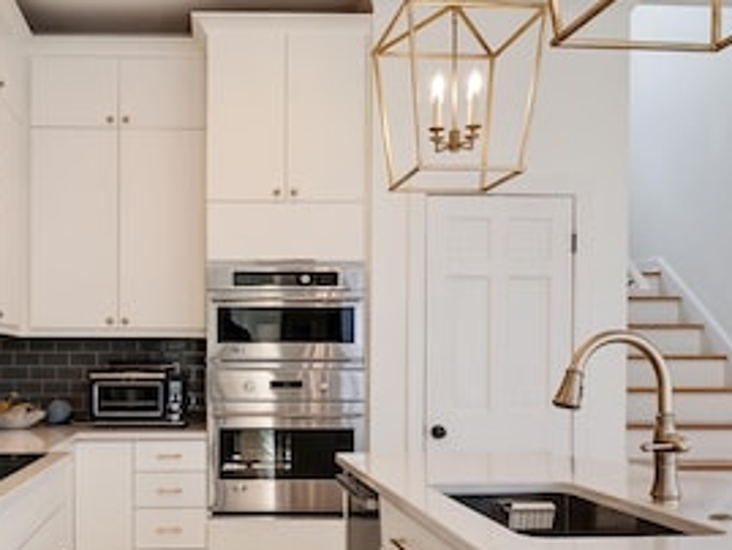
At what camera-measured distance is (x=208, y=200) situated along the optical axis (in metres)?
3.88

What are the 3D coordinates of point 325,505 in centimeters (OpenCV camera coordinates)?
(-18, 102, 384)

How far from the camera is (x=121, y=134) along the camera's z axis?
4.04m

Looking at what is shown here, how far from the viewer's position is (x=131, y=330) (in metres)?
3.97

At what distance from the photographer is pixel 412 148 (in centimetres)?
394

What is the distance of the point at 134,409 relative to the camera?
12.8 ft

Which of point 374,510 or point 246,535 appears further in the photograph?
point 246,535

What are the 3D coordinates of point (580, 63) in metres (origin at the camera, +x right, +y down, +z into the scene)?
(0.91, -0.90, 4.19)

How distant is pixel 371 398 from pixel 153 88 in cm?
174

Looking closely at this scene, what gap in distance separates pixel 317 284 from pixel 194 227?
0.65 meters

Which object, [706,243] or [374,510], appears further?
[706,243]

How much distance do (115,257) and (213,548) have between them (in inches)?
55.4

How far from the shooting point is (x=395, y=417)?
3866 mm

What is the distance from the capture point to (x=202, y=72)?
415cm

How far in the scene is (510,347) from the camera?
4.00 meters

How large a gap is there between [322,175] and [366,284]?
0.52 m

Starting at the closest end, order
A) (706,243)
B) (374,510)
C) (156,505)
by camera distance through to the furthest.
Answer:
1. (374,510)
2. (156,505)
3. (706,243)

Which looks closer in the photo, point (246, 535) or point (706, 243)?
point (246, 535)

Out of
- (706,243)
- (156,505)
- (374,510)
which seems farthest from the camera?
(706,243)

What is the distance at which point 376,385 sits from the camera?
387 centimetres

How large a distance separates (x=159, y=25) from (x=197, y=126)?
648 millimetres

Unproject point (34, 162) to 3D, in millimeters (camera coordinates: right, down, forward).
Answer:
(-1530, -522, 3940)

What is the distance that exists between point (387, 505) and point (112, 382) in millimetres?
2105
